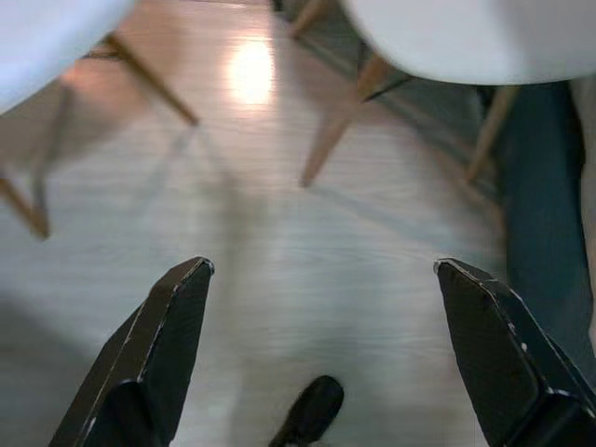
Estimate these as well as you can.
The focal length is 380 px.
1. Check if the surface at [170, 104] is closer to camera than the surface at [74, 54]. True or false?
False
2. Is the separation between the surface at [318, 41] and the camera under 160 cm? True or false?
True
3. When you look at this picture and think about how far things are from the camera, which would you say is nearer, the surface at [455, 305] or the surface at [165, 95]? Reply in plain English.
The surface at [455, 305], it seems.
